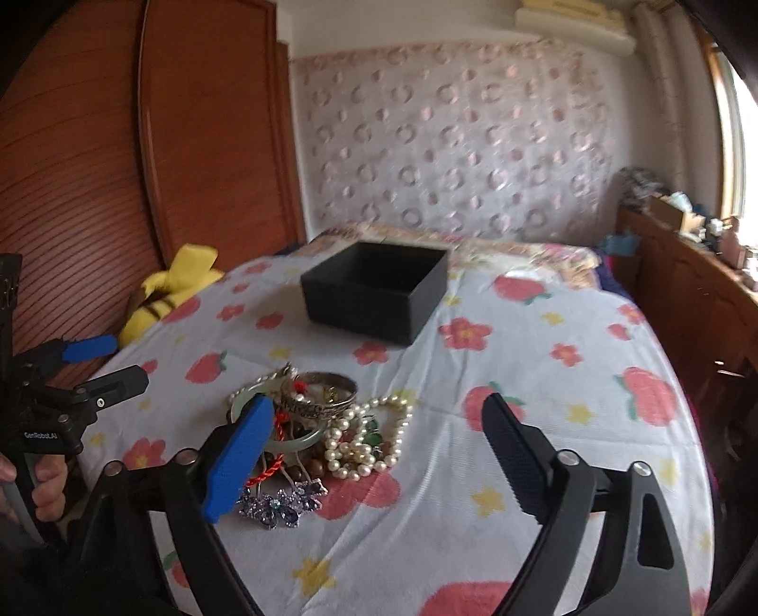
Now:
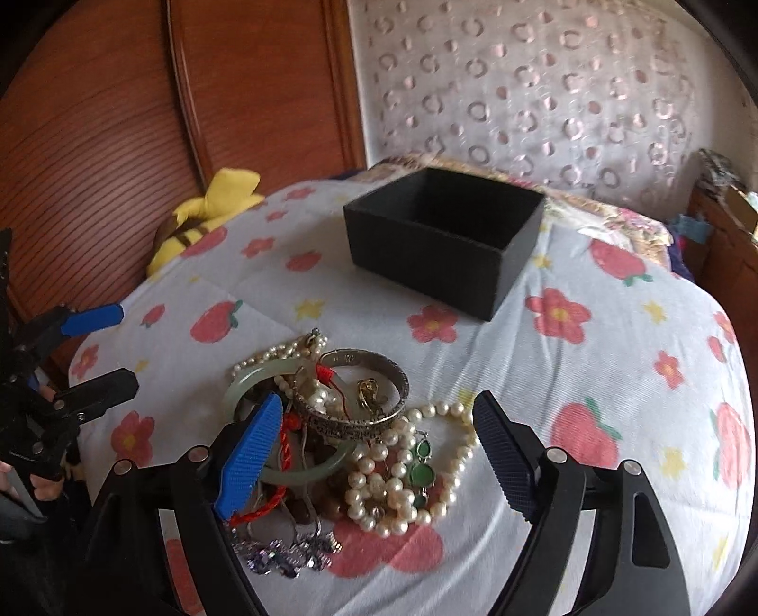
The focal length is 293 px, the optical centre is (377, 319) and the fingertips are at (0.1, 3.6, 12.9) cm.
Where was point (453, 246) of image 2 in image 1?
[376, 297]
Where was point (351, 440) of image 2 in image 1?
[324, 420]
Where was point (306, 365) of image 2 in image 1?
[286, 382]
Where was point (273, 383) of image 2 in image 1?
[263, 394]
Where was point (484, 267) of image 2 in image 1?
[398, 308]
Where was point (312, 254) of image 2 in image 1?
[276, 315]
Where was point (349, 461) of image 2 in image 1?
[324, 435]
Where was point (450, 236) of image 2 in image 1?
[376, 290]
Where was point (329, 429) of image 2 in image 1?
[308, 412]
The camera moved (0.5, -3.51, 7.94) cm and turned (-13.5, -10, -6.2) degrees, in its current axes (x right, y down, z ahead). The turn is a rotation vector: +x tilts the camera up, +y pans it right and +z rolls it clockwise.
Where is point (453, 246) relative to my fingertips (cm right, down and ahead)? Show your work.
In image 1: (376, 297)
Lens distortion: too large to triangulate
Depth ≈ 16.6 cm
Right of the camera ≈ 4.5 cm
Down from the camera ≈ -4.3 cm
From the fingertips = (right, down, depth) - fingertips = (4.5, -4.3, 16.6) - (0.1, 3.6, 12.9) = (4.4, -7.9, 3.7) cm
Between the fingers? no
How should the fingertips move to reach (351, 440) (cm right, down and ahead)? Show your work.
In image 1: (324, 420)
Lens distortion: small
Without the rotation = (324, 420) rotated by (13.5, 10, 6.2) degrees = (371, 343)
Shift in y = 343 - 440 = -97 px
Pixels from centre = 343 - 319 = 24 px
Depth = (focal length * move down - pixels from centre * move ahead) / shift = (293 * (-3.51) - 24 * 7.94) / (-97) = (-1028.43 - 190.56) / (-97) = -1218.99 / (-97) = 12.6 cm
Right of the camera ≈ -1.2 cm
Down from the camera ≈ 5.5 cm
From the fingertips = (right, down, depth) - fingertips = (-1.2, 5.5, 12.6) - (0.1, 3.6, 12.9) = (-1.3, 1.9, -0.3) cm
Between the fingers? maybe
